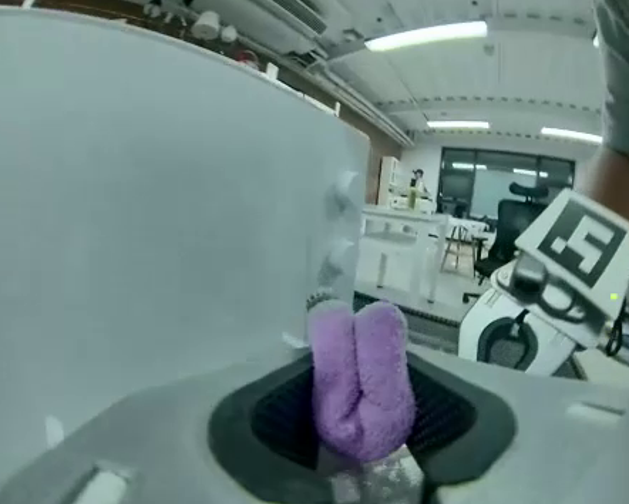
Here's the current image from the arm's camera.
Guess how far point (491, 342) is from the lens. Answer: 13.8 cm
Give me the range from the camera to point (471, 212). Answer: 405.2 cm
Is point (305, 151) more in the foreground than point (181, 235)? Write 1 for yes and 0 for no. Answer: 0
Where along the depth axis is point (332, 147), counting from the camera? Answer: 19.8 cm
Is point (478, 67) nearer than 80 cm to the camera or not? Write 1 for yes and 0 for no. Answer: 0
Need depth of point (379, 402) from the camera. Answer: 6.8 cm
